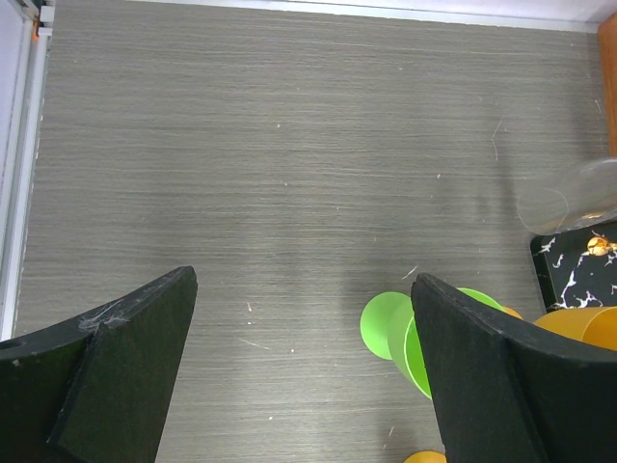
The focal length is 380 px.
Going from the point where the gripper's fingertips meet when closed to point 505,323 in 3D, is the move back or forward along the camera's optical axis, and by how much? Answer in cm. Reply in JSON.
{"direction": "back", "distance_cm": 5.8}

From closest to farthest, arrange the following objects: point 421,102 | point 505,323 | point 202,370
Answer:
point 505,323
point 202,370
point 421,102

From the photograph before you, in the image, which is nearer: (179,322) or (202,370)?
(179,322)

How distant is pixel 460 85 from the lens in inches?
18.80

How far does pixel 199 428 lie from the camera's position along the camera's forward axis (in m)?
0.391

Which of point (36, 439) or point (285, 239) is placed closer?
point (36, 439)

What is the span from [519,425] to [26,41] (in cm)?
60.1

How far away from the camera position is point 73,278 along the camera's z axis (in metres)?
0.402

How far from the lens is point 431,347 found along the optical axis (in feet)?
0.413

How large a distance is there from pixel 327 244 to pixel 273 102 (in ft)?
0.596

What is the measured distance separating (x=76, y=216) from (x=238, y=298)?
0.200 meters

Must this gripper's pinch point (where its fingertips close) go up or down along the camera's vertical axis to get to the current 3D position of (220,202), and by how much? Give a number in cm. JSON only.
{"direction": "up", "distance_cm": 5.2}

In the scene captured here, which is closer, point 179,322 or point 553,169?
point 179,322

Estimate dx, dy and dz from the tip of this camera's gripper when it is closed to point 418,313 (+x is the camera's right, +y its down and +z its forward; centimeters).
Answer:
(4.3, 1.3, -1.0)

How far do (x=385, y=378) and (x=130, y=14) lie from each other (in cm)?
52.1

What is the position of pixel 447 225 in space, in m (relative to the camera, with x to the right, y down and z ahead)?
(0.165, -0.009, 0.447)

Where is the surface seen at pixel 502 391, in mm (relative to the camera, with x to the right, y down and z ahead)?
(42, 34, 81)

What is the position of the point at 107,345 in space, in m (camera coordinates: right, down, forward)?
(-0.045, 0.025, 0.084)

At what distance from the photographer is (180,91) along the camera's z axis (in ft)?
1.454

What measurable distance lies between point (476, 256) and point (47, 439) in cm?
45.0

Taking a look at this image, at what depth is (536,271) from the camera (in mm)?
447

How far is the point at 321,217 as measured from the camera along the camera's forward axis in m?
0.436

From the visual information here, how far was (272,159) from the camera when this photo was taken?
44.1cm

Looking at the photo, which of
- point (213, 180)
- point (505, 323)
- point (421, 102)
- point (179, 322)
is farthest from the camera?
point (421, 102)

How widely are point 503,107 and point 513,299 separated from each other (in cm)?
24.1

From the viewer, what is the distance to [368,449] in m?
0.402

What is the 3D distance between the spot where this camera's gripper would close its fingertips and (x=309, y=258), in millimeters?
278
